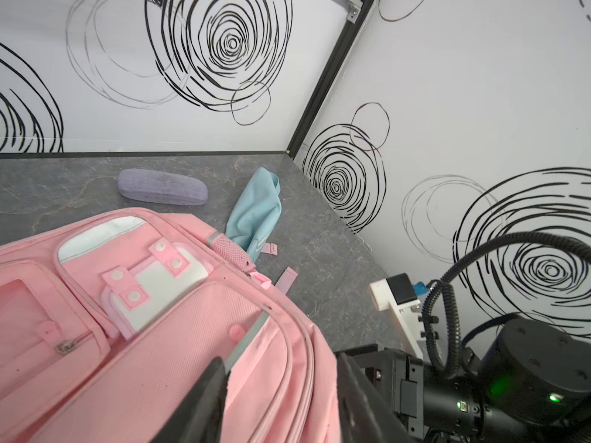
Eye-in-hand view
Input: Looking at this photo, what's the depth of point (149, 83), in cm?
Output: It's roughly 49.3 cm from the lens.
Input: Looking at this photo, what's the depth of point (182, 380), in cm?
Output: Roughly 22.2 cm from the viewpoint.
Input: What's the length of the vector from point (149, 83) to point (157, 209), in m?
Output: I'd say 0.247 m.
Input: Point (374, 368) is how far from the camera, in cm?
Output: Point (374, 368) sits about 24.0 cm away.
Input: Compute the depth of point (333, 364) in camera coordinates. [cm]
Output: Roughly 26.0 cm from the viewpoint.
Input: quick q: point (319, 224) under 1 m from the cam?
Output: Yes
